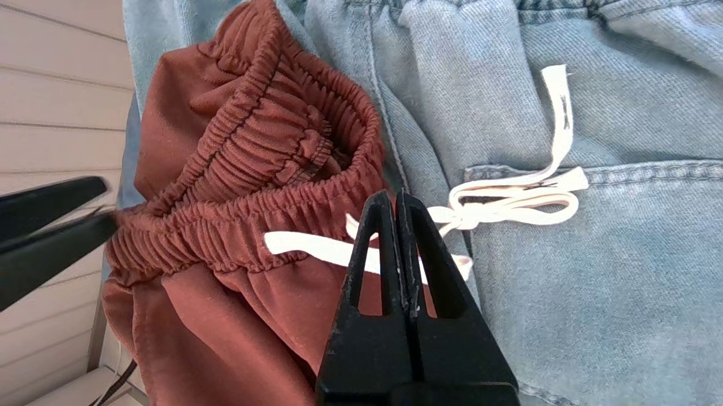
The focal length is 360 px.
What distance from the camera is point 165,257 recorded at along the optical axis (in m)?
0.162

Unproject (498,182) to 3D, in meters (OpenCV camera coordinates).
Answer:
(0.061, -0.010, 0.164)

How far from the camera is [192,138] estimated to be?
162 millimetres

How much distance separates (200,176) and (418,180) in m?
0.101

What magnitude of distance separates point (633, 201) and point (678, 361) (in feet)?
0.252

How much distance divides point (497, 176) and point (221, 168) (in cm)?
12.1

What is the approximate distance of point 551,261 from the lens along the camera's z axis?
0.175 metres

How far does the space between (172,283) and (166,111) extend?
0.078 m

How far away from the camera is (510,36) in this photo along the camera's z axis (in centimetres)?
14.4

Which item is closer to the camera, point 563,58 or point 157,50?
point 563,58

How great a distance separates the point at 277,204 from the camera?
5.64 inches

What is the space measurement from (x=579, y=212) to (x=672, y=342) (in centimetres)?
7.2

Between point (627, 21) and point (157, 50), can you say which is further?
point (157, 50)

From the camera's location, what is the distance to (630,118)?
0.154 meters

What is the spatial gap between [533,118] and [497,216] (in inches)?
1.81

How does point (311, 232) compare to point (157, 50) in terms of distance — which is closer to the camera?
point (311, 232)

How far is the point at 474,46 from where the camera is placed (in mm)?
147

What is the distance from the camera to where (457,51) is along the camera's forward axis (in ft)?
0.490

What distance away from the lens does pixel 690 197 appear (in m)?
0.153

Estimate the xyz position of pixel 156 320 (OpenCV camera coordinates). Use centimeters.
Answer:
(-10.0, 5.5, 17.4)

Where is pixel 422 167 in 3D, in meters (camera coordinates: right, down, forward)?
(0.030, -0.019, 0.183)
